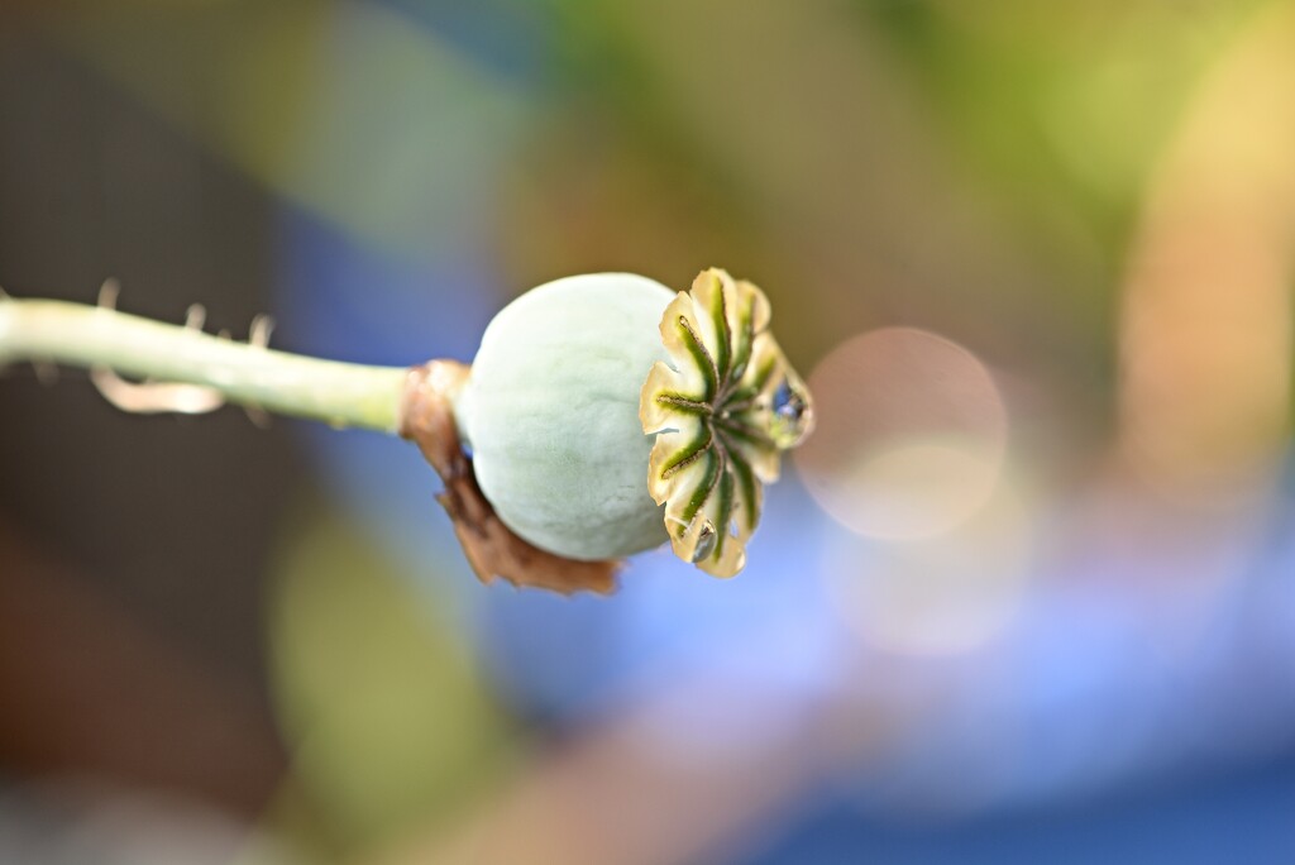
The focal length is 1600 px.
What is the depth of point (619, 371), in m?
0.139
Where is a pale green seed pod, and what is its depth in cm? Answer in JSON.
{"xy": [632, 416], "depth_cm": 13.9}
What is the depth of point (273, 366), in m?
0.146
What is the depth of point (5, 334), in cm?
16.7
